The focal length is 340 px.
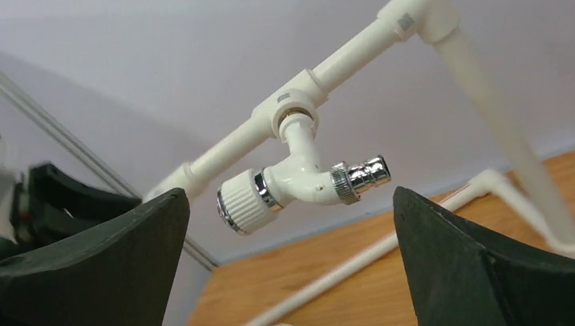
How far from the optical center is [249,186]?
0.211 meters

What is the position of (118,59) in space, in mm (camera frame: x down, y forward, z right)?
(-214, 707, -350)

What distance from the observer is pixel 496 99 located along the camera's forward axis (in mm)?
293

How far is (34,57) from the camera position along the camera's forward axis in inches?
30.07

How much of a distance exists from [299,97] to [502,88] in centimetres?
42.4

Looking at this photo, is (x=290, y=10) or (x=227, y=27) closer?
(x=290, y=10)

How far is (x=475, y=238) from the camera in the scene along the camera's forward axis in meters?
0.089

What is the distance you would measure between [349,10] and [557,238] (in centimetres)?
41.0

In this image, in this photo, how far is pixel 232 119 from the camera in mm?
719

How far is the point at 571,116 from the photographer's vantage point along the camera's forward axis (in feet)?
1.730

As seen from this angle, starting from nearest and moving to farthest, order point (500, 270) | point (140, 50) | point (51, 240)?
1. point (500, 270)
2. point (51, 240)
3. point (140, 50)

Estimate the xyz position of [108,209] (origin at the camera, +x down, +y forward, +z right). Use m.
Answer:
(0.047, 0.352, -0.182)

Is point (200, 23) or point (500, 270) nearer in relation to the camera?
point (500, 270)

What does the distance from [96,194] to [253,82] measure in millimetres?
381

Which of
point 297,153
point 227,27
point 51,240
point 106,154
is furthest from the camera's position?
point 106,154

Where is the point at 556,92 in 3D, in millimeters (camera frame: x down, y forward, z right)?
(-107, 514, 411)

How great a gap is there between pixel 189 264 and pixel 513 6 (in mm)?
1003

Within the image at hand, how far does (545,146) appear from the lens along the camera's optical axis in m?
0.563

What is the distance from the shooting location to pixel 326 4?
53.3 centimetres

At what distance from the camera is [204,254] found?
3.489ft

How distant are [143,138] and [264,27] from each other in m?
0.428

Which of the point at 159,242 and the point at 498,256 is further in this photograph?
the point at 159,242

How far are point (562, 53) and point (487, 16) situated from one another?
4.71 inches
